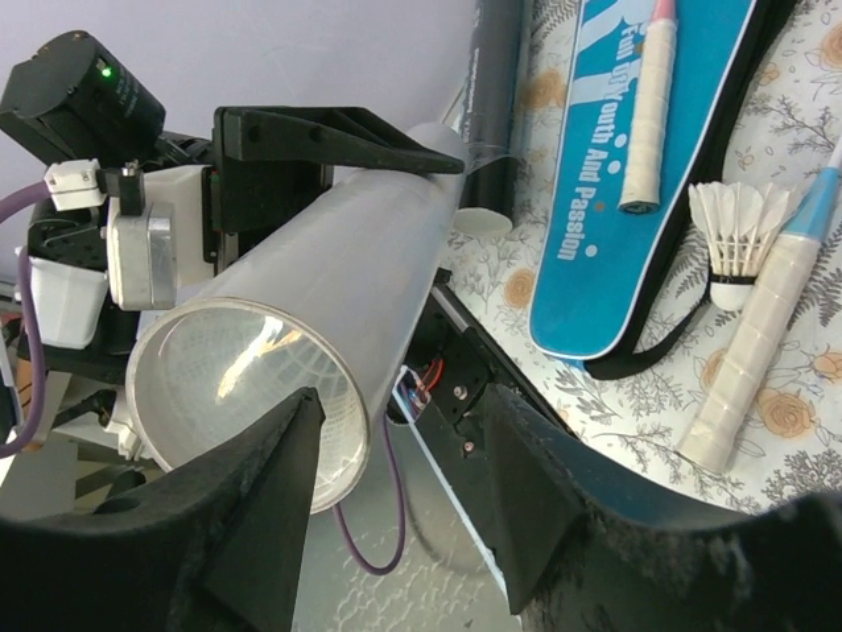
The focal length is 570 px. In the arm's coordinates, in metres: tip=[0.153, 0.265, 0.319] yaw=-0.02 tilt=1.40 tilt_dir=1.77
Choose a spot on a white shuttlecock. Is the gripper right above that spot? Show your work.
White shuttlecock: pixel (742, 214)
Going straight down, the gripper lands at: (821, 491)
Offset right in the image ≈ 0.014 m (measured parallel to the ground, though from here the point appears left of the landing spot)
Offset up in the image ≈ 0.165 m
Image right, in the arm's axes = (cos(yaw), sin(yaw)) = (cos(-0.02), sin(-0.02)) = (1.000, -0.020)
Image up, in the arm's axes = (-sin(yaw), cos(yaw)) = (0.020, 1.000)
Move = offset right · image right + offset up · image up = 0.014 · (1.000, -0.020) + 0.165 · (0.020, 1.000) = (0.017, 0.165) m
Target = tip + move = (0.153, 0.265) + (0.017, 0.165) = (0.170, 0.430) m
Distance to move = √(0.017² + 0.165²) = 0.166 m
Lined up (within 0.02 m)? 0.166 ≥ 0.02, so no
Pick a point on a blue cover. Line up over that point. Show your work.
Blue cover: pixel (598, 253)
Going straight down, the gripper lands at: (821, 491)
Offset right in the image ≈ -0.107 m
Offset up in the image ≈ 0.204 m
Image right, in the arm's axes = (cos(yaw), sin(yaw)) = (cos(-0.02), sin(-0.02)) = (1.000, -0.020)
Image up, in the arm's axes = (-sin(yaw), cos(yaw)) = (0.020, 1.000)
Move = offset right · image right + offset up · image up = -0.107 · (1.000, -0.020) + 0.204 · (0.020, 1.000) = (-0.103, 0.206) m
Target = tip + move = (0.153, 0.265) + (-0.103, 0.206) = (0.050, 0.471) m
Distance to move = √((-0.103)² + 0.206²) = 0.230 m
Lined up before the move (within 0.02 m)? 0.230 ≥ 0.02, so no
